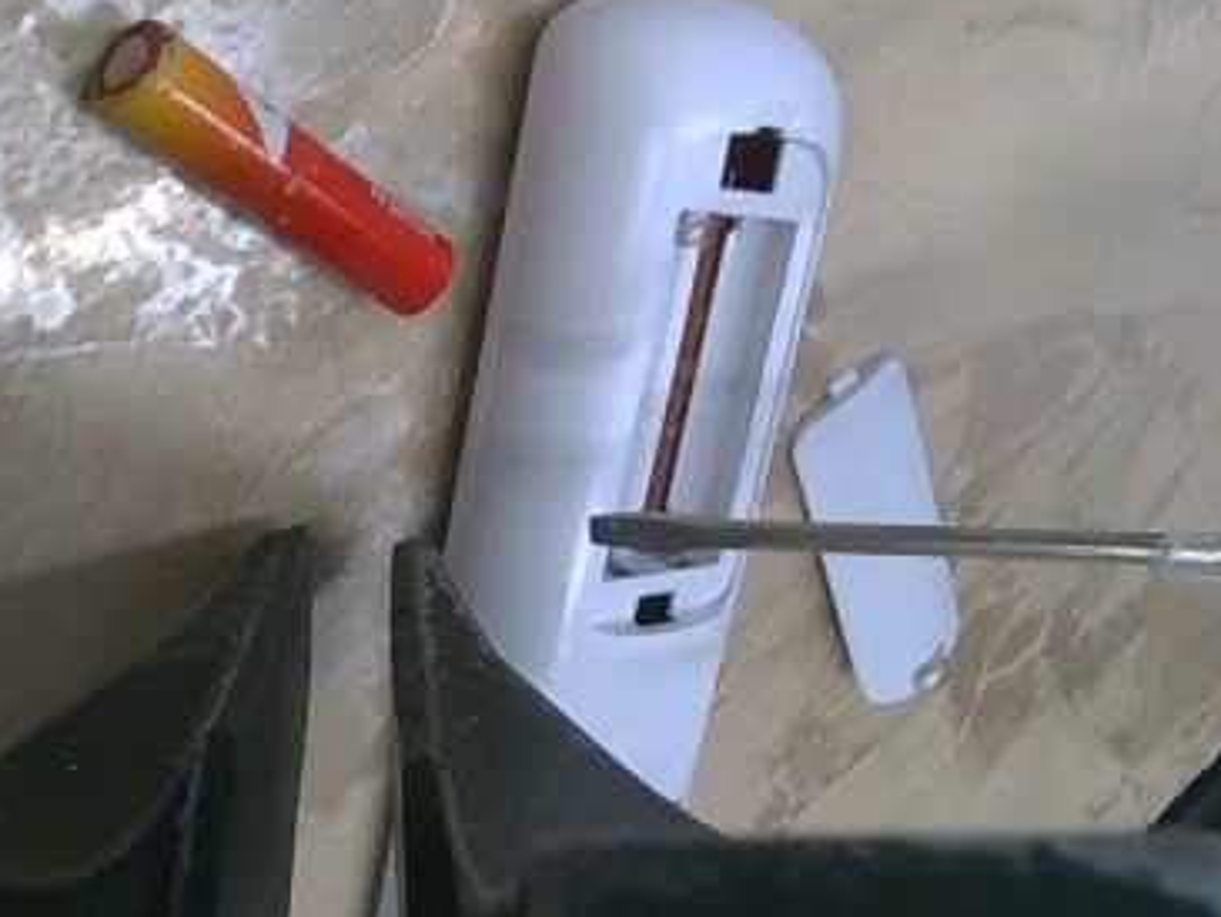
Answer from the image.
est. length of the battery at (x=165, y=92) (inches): 1.7
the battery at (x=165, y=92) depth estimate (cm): 11.9
